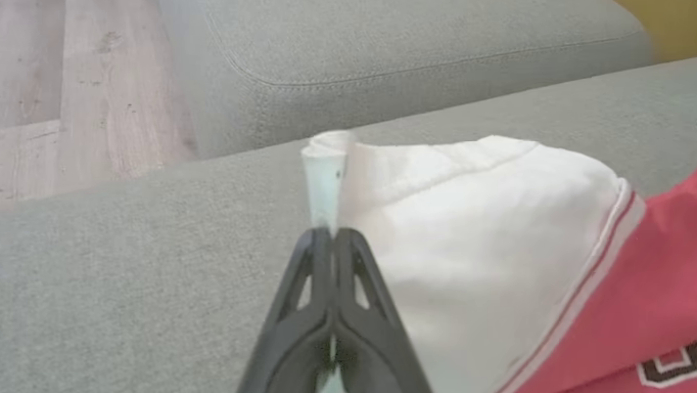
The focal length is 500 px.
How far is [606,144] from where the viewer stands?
33.5 centimetres

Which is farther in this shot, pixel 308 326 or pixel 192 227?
pixel 192 227

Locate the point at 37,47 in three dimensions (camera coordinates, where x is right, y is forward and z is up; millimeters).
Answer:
(-820, 1277, 393)

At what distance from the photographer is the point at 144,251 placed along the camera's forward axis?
0.25m

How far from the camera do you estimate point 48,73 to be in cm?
117.6

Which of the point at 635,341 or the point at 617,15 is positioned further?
the point at 617,15

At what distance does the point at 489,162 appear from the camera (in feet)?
0.50

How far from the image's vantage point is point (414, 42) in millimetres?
536

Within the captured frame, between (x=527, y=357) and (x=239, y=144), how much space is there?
1.340 ft

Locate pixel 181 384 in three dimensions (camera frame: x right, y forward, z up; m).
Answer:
(-0.066, 0.193, -0.074)

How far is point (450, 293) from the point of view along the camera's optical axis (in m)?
0.13

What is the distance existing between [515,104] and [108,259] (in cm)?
31.3

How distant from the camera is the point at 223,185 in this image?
0.30m

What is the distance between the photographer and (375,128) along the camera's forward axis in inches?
14.72

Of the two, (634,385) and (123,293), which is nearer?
(634,385)

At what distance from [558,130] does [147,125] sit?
0.89 m

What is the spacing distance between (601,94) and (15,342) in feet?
1.42

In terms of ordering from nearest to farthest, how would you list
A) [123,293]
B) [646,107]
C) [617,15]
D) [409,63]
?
[123,293]
[646,107]
[409,63]
[617,15]

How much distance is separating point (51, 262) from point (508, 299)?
0.734ft

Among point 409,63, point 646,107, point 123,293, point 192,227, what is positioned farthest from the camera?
point 409,63

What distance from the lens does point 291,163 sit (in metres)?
0.33

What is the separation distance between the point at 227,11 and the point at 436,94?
270 mm

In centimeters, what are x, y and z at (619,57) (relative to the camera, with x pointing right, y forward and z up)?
(33.0, 61.6, 16.9)
